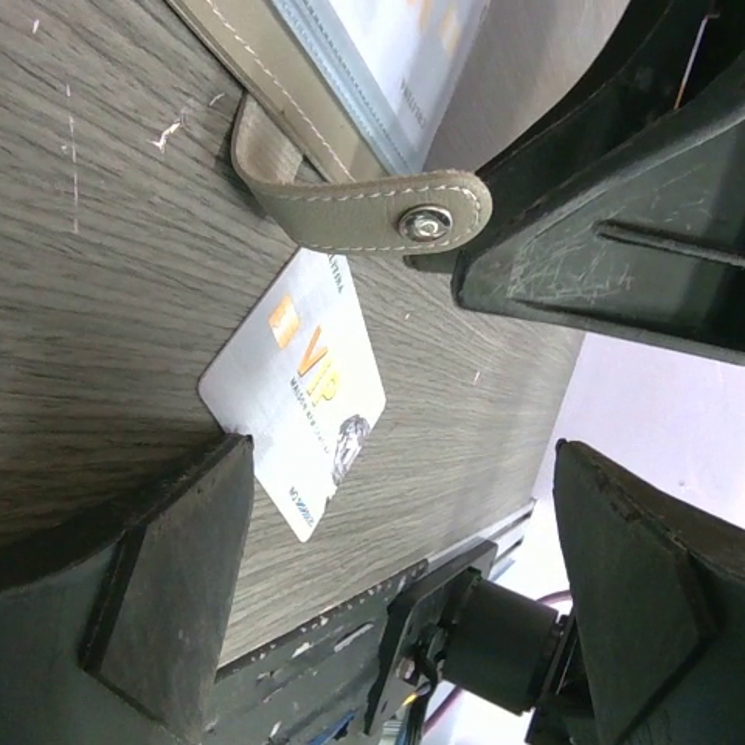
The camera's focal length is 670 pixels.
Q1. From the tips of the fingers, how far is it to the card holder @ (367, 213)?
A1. I'd put it at 5.7 centimeters.

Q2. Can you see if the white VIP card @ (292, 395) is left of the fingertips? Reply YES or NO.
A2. YES

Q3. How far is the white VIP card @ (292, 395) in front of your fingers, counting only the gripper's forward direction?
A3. Estimated 2.1 centimeters.

